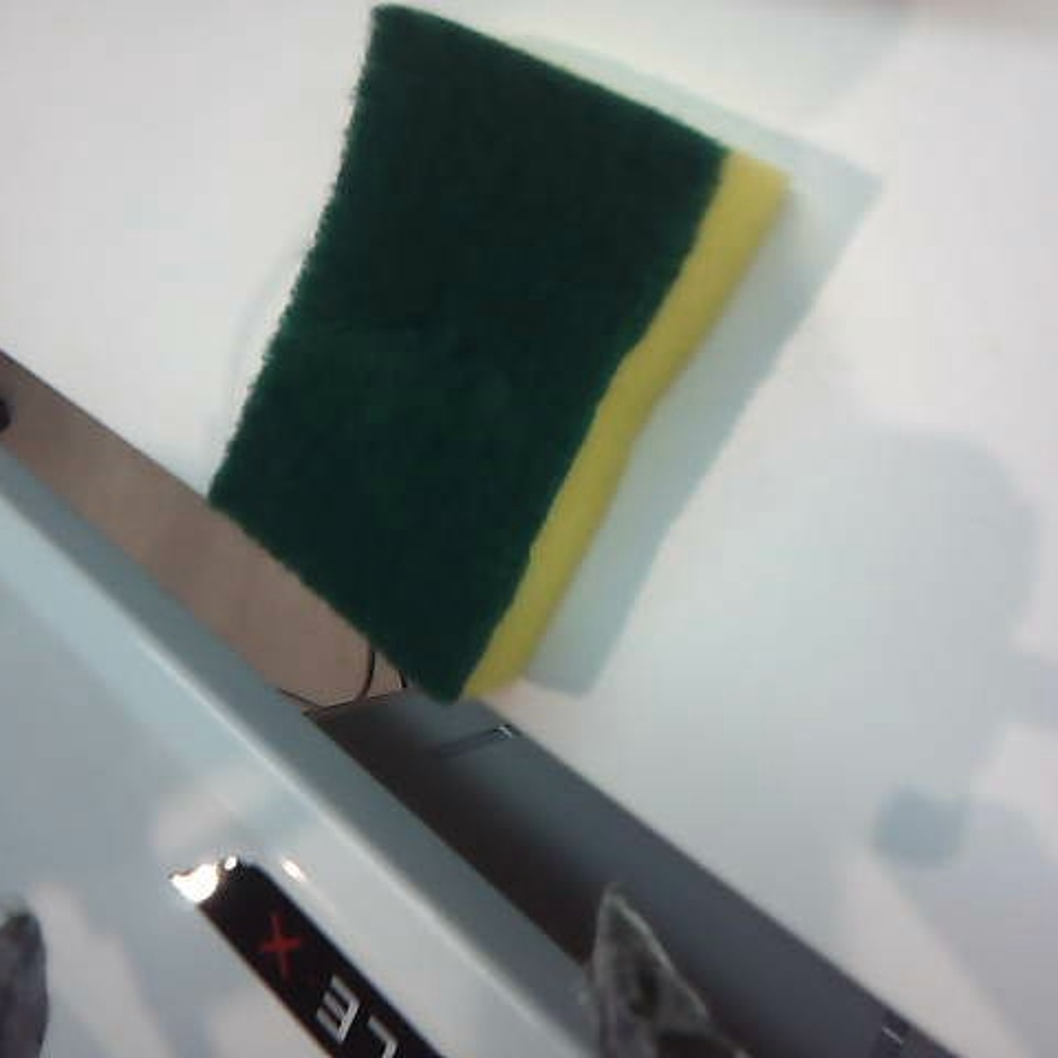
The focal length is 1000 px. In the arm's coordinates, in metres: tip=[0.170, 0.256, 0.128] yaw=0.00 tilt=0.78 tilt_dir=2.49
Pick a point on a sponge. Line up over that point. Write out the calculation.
Sponge: pixel (530, 247)
Spot straight below the gripper: (736, 695)
Offset right in the picture: about -0.027 m
Offset up in the picture: about 0.075 m
Picture right, in the arm's axes = (cos(yaw), sin(yaw)) = (cos(0.00), sin(0.00)) = (1.000, 0.000)
Picture up, in the arm's axes = (-sin(yaw), cos(yaw)) = (0.000, 1.000)
Move = offset right * picture right + offset up * picture up = -0.027 * (1.000, 0.000) + 0.075 * (0.000, 1.000) = (-0.027, 0.075) m
Target = tip + move = (0.170, 0.256) + (-0.027, 0.075) = (0.143, 0.331) m
Length of the move = sqrt((-0.027)^2 + 0.075^2) = 0.080 m
Lined up to begin with (within 0.02 m)? 0.080 >= 0.02, so no
